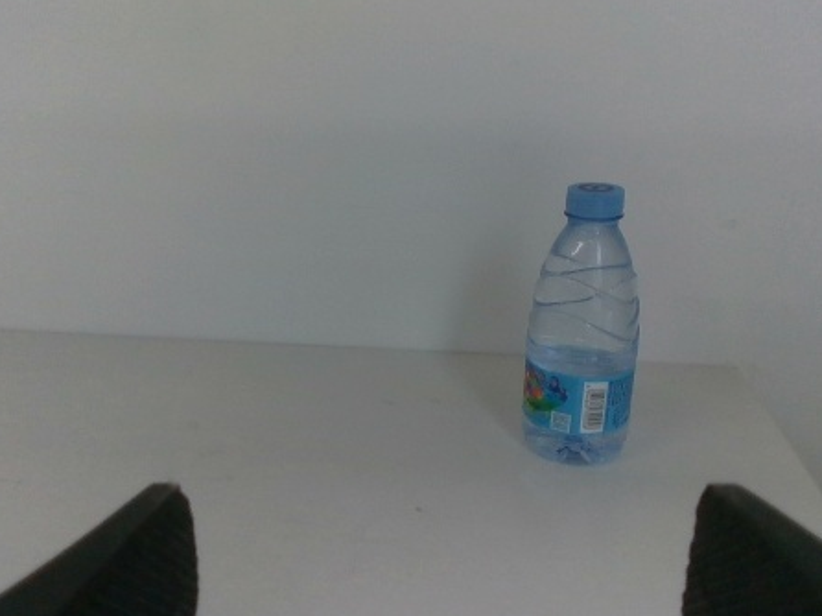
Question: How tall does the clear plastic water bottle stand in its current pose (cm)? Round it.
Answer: ~16 centimeters.

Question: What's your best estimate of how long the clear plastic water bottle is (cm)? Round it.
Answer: ~17 centimeters.

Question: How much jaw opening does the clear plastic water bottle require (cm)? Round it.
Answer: ~6 centimeters.

